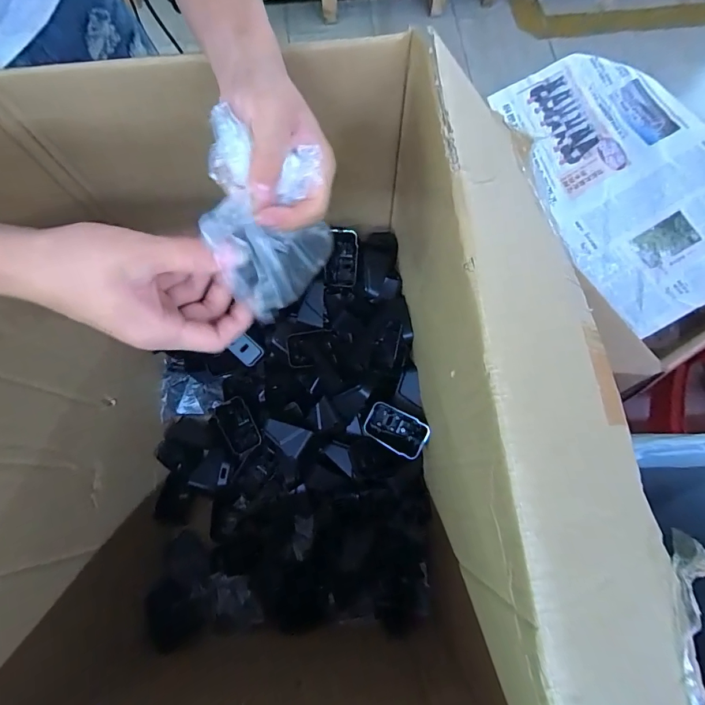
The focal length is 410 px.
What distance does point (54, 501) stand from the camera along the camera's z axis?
38.5cm

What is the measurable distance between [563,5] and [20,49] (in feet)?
6.265

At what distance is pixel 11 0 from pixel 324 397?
1.575 feet

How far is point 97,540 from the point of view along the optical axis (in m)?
0.437

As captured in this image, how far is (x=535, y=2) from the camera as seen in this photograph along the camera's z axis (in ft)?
5.082

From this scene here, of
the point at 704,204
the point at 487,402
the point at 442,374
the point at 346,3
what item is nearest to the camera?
the point at 487,402

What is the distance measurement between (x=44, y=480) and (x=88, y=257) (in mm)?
256

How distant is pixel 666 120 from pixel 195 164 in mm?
872

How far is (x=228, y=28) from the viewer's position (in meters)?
0.276

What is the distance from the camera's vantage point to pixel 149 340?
255mm

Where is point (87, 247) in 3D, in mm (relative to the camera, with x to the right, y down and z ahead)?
(-152, -60, 235)

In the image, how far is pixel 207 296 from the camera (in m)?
0.303

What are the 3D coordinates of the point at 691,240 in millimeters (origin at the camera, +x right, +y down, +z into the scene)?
(615, -204, 745)

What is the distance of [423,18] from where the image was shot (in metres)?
1.427

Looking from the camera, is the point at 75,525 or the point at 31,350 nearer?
the point at 31,350

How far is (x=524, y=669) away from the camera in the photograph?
0.729 ft

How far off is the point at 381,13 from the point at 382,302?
1443 millimetres

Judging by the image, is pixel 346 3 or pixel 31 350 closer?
pixel 31 350

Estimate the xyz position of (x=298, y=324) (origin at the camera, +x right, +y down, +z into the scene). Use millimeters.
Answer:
(-71, -37, 538)

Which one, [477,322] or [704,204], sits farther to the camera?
[704,204]

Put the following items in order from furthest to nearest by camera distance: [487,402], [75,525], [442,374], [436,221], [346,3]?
[346,3] → [75,525] → [442,374] → [436,221] → [487,402]

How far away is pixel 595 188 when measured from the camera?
31.42 inches
